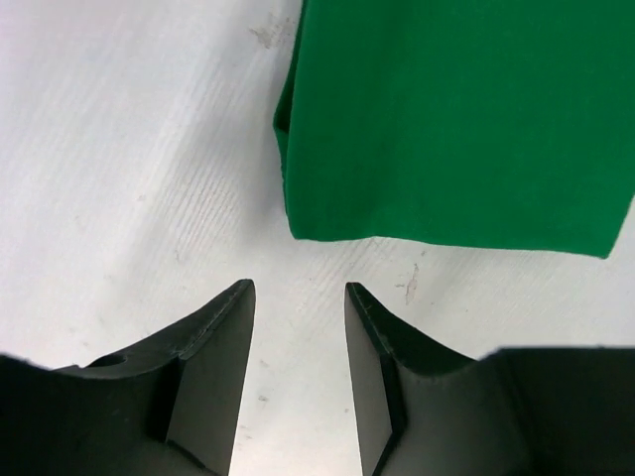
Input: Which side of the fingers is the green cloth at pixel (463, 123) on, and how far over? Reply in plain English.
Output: The lateral shift required before the jaws line up with the green cloth is 7.8 cm to the right.
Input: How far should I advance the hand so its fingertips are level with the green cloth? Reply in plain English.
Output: The axial distance from the jaws to the green cloth is 8.3 cm.
